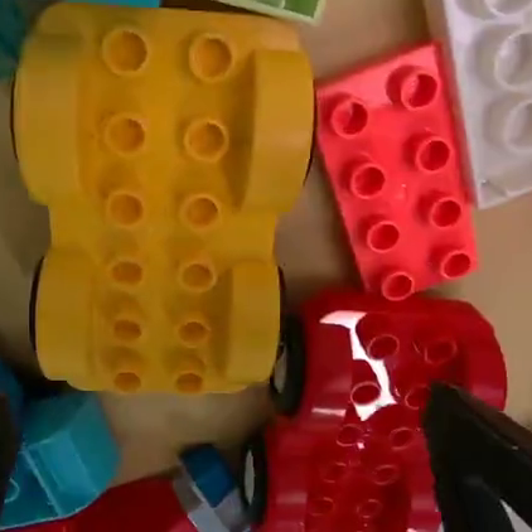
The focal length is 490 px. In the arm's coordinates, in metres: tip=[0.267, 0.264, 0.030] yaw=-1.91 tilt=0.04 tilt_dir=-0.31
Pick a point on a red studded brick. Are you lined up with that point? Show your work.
Red studded brick: pixel (397, 170)
Where the gripper would land: (222, 337)
Error right in the picture ≈ 0.044 m
Error up in the picture ≈ 0.035 m
Picture right, in the arm's axes = (cos(yaw), sin(yaw)) = (cos(-1.91), sin(-1.91)) = (-0.333, -0.943)
Picture up, in the arm's axes = (-sin(yaw), cos(yaw)) = (0.943, -0.333)
Move = error right × picture right + error up × picture up = 0.044 × (-0.333, -0.943) + 0.035 × (0.943, -0.333) = (0.018, -0.053) m
New position = tip + move = (0.267, 0.264) + (0.018, -0.053) = (0.285, 0.211) m
Distance to move = √(0.018² + (-0.053)²) = 0.056 m
Lined up (within 0.02 m)? 0.056 ≥ 0.02, so no
